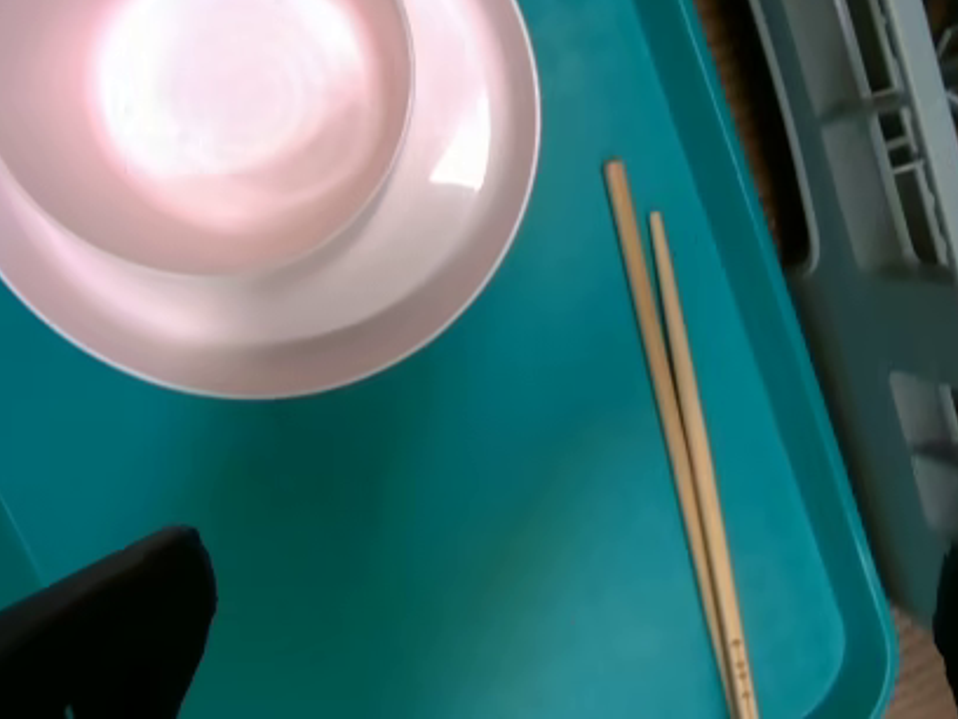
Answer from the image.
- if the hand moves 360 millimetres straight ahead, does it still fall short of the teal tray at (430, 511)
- nope
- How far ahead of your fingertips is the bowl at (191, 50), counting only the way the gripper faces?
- approximately 190 millimetres
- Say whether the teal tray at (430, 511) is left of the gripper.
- yep
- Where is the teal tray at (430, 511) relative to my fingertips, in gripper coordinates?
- left 54 millimetres, then down 125 millimetres, then forward 150 millimetres
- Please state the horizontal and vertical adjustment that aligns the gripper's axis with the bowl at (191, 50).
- left 127 millimetres, then up 35 millimetres
